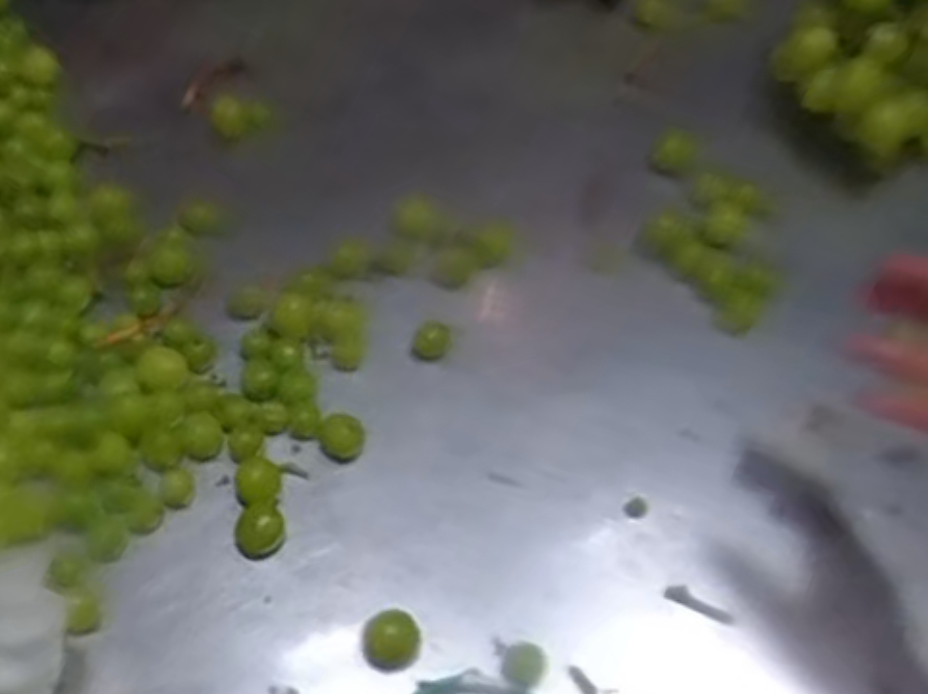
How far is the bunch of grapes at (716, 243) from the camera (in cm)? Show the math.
Edges: (649, 165), (777, 285)
Real size ≈ 10.8 cm
Apparent size = √((777 - 649)² + (285 - 165)²) = 175 px
Focal length ≈ 1130 px
Distance from the camera = focal length × real size / apparent size = 1130 × 10.8 / 175 = 69.7 cm
